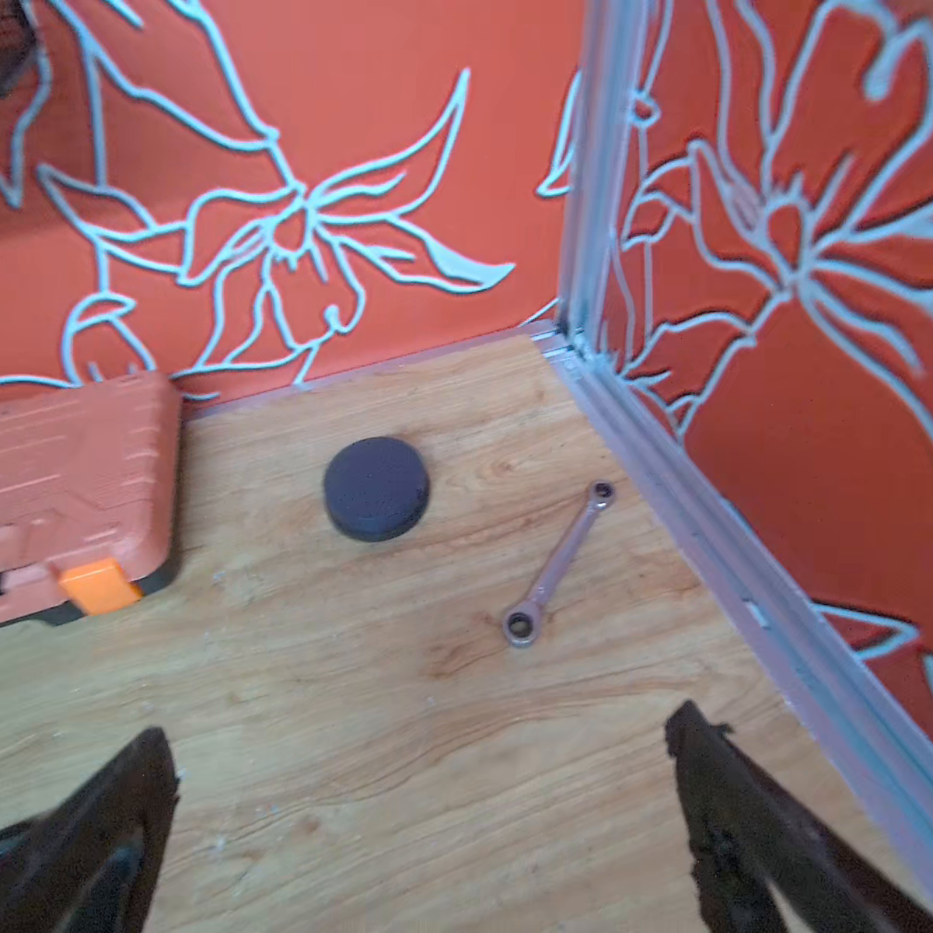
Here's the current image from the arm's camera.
Input: width check, the dark round disc vs 40 mm: is it wider
Output: yes
Input: Estimate the camera's range to the dark round disc.
Output: 395 mm
